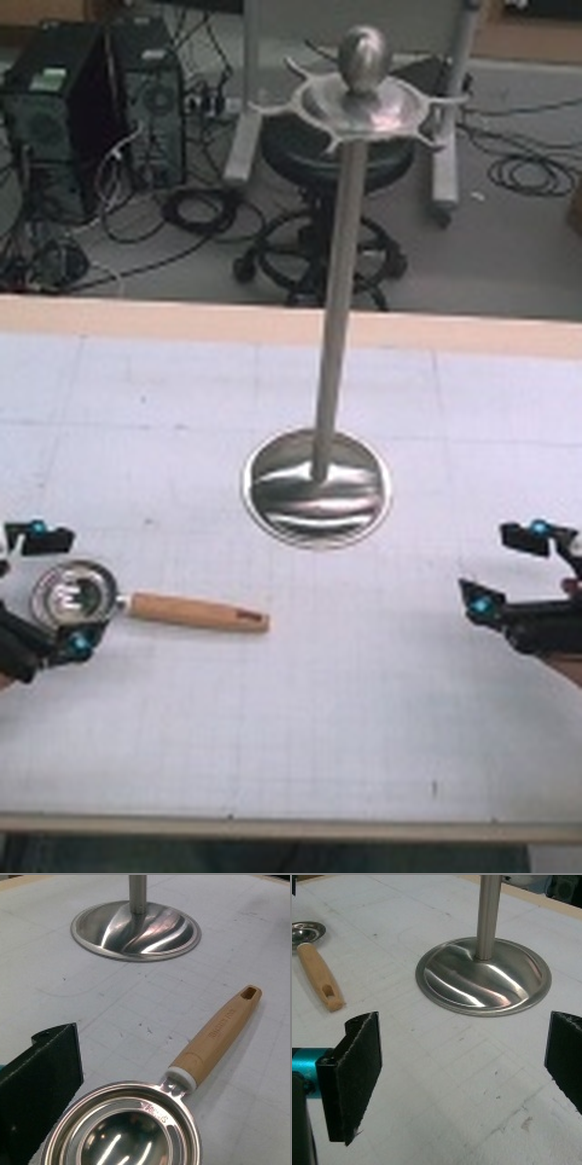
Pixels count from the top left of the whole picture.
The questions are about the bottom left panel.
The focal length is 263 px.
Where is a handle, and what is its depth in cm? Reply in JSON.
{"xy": [220, 1025], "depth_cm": 18.4}
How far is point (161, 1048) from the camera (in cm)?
18.7
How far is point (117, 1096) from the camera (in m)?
0.148
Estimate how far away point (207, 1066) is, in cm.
16.0
